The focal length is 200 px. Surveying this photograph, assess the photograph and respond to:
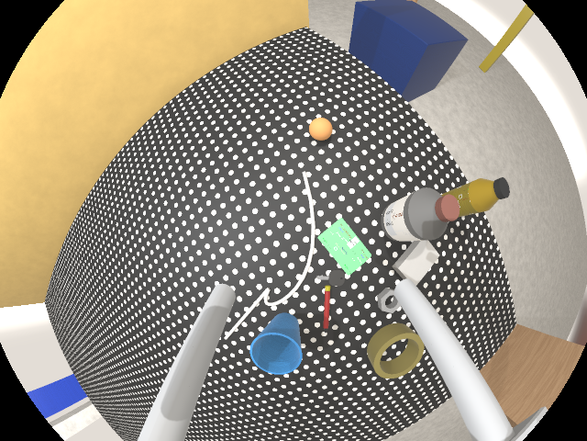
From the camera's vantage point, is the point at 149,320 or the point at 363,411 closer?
the point at 363,411

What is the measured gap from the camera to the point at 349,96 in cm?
35.6

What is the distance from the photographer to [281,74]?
0.378 meters

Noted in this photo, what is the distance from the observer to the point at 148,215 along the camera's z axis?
1.203ft

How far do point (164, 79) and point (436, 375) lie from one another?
97.0 centimetres

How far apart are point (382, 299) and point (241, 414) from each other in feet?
1.406

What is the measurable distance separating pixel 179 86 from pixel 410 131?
58.3 centimetres

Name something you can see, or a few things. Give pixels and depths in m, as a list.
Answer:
- block [416,261]: 0.284 m
- bottle [419,216]: 0.206 m
- pen [326,308]: 0.306 m
- nut [390,306]: 0.296 m
- cup [278,347]: 0.273 m
- card [345,246]: 0.324 m

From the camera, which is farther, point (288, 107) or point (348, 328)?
point (288, 107)

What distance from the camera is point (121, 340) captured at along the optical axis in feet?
1.119

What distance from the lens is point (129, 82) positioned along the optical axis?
26.8 cm

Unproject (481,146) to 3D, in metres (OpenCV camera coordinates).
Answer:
(1.456, -0.570, 0.952)

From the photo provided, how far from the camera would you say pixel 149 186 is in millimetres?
375

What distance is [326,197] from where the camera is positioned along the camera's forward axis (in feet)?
1.105

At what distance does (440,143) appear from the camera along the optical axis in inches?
12.92

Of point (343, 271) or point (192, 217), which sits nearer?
point (343, 271)

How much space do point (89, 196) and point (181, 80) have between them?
48.4 cm

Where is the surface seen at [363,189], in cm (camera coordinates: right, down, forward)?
(12.4, -5.4, 33.2)
